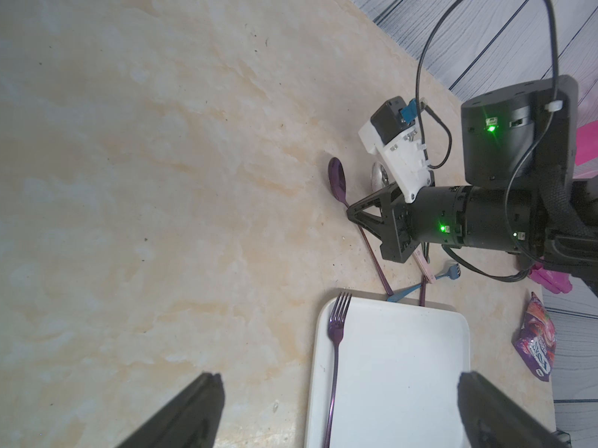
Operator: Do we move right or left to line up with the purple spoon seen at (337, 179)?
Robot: right
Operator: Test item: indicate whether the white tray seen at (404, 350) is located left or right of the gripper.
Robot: right
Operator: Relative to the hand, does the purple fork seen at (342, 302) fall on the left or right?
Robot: right
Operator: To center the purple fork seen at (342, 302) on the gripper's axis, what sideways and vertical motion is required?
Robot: right 1.9 cm and down 12.7 cm
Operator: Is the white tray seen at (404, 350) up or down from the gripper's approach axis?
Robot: down
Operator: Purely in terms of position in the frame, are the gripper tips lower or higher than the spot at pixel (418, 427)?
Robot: higher
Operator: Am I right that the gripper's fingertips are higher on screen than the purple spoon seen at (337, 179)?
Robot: no
